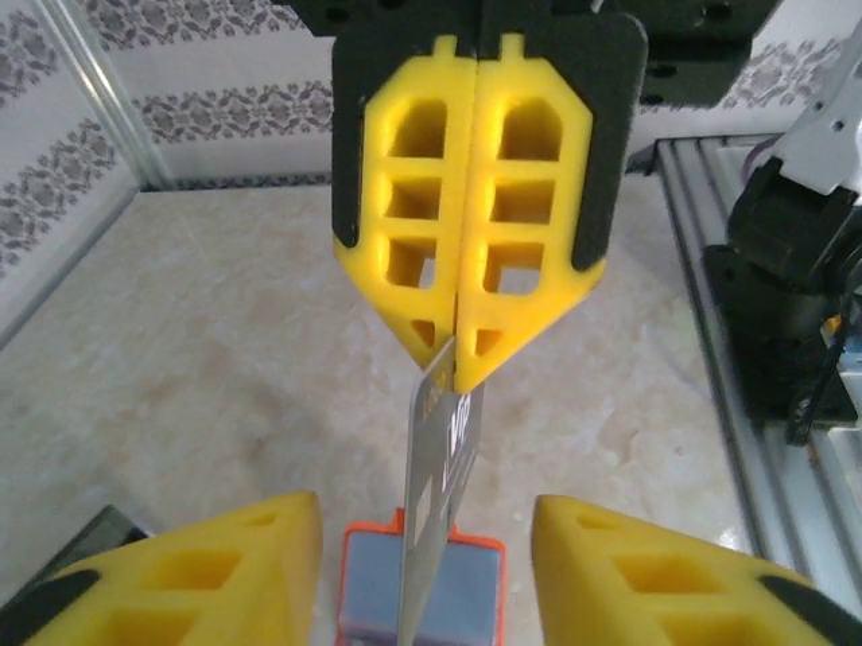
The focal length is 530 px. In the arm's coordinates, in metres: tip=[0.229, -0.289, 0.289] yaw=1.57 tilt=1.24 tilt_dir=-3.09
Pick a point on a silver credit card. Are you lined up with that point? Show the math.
Silver credit card: at (438, 471)
Where the gripper would land if it went straight down: (426, 520)
Error right in the image ≈ 0.002 m
Error up in the image ≈ 0.012 m
Image right, in the arm's axes = (cos(yaw), sin(yaw)) = (cos(1.57), sin(1.57)) = (0.001, 1.000)
Image up, in the arm's axes = (-sin(yaw), cos(yaw)) = (-1.000, 0.001)
Move = error right × image right + error up × image up = 0.002 × (0.001, 1.000) + 0.012 × (-1.000, 0.001) = (-0.012, 0.002) m
Goal = tip + move = (0.229, -0.289) + (-0.012, 0.002) = (0.217, -0.287) m
Distance to move = √((-0.012)² + 0.002²) = 0.012 m
Lined up (within 0.02 m)? 0.012 < 0.02, so yes
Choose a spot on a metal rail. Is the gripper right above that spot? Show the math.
Metal rail: at (718, 320)
Where the gripper would land if it went straight down: (426, 520)
Error right in the image ≈ 0.219 m
Error up in the image ≈ 0.286 m
Image right, in the arm's axes = (cos(yaw), sin(yaw)) = (cos(1.57), sin(1.57)) = (0.001, 1.000)
Image up, in the arm's axes = (-sin(yaw), cos(yaw)) = (-1.000, 0.001)
Move = error right × image right + error up × image up = 0.219 × (0.001, 1.000) + 0.286 × (-1.000, 0.001) = (-0.286, 0.219) m
Goal = tip + move = (0.229, -0.289) + (-0.286, 0.219) = (-0.057, -0.070) m
Distance to move = √((-0.286)² + 0.219²) = 0.360 m
Lined up (within 0.02 m)? 0.360 ≥ 0.02, so no
